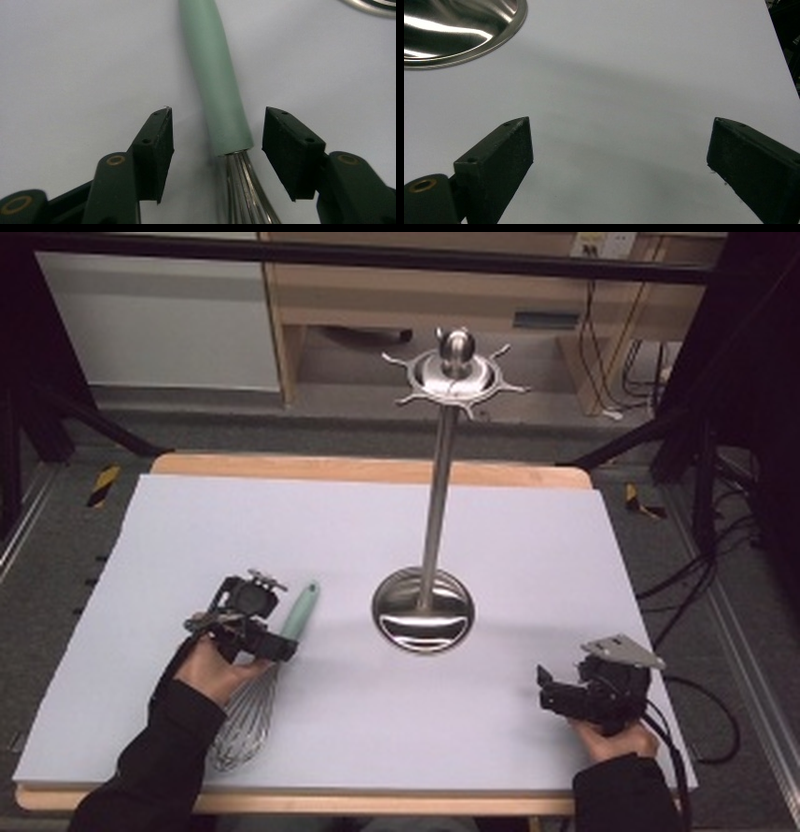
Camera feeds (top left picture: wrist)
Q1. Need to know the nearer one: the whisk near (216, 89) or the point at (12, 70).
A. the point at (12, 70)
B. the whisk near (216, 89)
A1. B

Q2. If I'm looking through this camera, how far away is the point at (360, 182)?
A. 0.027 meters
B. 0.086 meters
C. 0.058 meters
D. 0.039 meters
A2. C

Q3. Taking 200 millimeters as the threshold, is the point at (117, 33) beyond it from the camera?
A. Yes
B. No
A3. B

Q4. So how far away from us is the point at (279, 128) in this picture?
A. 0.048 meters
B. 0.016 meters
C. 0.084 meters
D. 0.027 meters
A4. C

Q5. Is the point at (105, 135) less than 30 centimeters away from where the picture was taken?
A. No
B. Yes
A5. B

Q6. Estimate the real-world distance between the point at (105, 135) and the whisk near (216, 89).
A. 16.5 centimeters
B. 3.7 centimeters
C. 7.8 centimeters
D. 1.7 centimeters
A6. C

